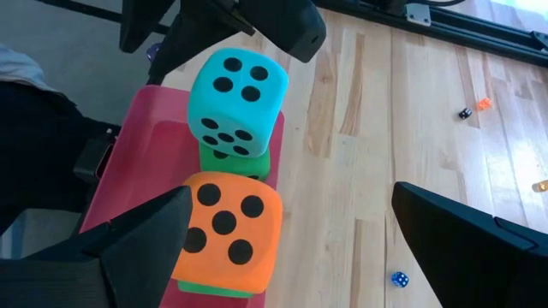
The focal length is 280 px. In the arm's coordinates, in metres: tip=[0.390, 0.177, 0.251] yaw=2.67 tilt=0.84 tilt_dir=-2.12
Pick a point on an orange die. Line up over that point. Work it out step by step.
Orange die: pixel (227, 257)
Where the gripper would land: (275, 243)
Error right in the image ≈ -0.033 m
Error up in the image ≈ -0.010 m
Image right, in the arm's axes = (cos(yaw), sin(yaw)) = (cos(2.67), sin(2.67)) = (-0.891, 0.454)
Image up, in the arm's axes = (-sin(yaw), cos(yaw)) = (-0.454, -0.891)
Move = error right × image right + error up × image up = -0.033 × (-0.891, 0.454) + (-0.010) × (-0.454, -0.891) = (0.034, -0.006) m
Goal = tip + move = (0.390, 0.177) + (0.034, -0.006) = (0.424, 0.171) m
Distance to move = √(0.034² + (-0.006)²) = 0.035 m
Already lined up (within 0.02 m)? 0.035 ≥ 0.02, so no
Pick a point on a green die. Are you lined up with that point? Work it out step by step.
Green die: pixel (216, 162)
Where the gripper would land: (275, 243)
Error right in the image ≈ -0.057 m
Error up in the image ≈ 0.096 m
Image right, in the arm's axes = (cos(yaw), sin(yaw)) = (cos(2.67), sin(2.67)) = (-0.891, 0.454)
Image up, in the arm's axes = (-sin(yaw), cos(yaw)) = (-0.454, -0.891)
Move = error right × image right + error up × image up = -0.057 × (-0.891, 0.454) + 0.096 × (-0.454, -0.891) = (0.007, -0.111) m
Goal = tip + move = (0.390, 0.177) + (0.007, -0.111) = (0.397, 0.066) m
Distance to move = √(0.007² + (-0.111)²) = 0.111 m
Lined up (within 0.02 m)? 0.111 ≥ 0.02, so no
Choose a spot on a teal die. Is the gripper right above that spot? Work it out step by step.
Teal die: pixel (241, 84)
Where the gripper would land: (275, 243)
Error right in the image ≈ -0.031 m
Error up in the image ≈ 0.134 m
Image right, in the arm's axes = (cos(yaw), sin(yaw)) = (cos(2.67), sin(2.67)) = (-0.891, 0.454)
Image up, in the arm's axes = (-sin(yaw), cos(yaw)) = (-0.454, -0.891)
Move = error right × image right + error up × image up = -0.031 × (-0.891, 0.454) + 0.134 × (-0.454, -0.891) = (-0.033, -0.133) m
Goal = tip + move = (0.390, 0.177) + (-0.033, -0.133) = (0.357, 0.044) m
Distance to move = √((-0.033)² + (-0.133)²) = 0.137 m
Lined up (within 0.02 m)? 0.137 ≥ 0.02, so no
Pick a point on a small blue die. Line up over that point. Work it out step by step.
Small blue die: pixel (400, 279)
Where the gripper would land: (275, 243)
Error right in the image ≈ 0.173 m
Error up in the image ≈ -0.014 m
Image right, in the arm's axes = (cos(yaw), sin(yaw)) = (cos(2.67), sin(2.67)) = (-0.891, 0.454)
Image up, in the arm's axes = (-sin(yaw), cos(yaw)) = (-0.454, -0.891)
Move = error right × image right + error up × image up = 0.173 × (-0.891, 0.454) + (-0.014) × (-0.454, -0.891) = (-0.148, 0.091) m
Goal = tip + move = (0.390, 0.177) + (-0.148, 0.091) = (0.242, 0.268) m
Distance to move = √((-0.148)² + 0.091²) = 0.174 m
Already lined up (within 0.02 m)? 0.174 ≥ 0.02, so no
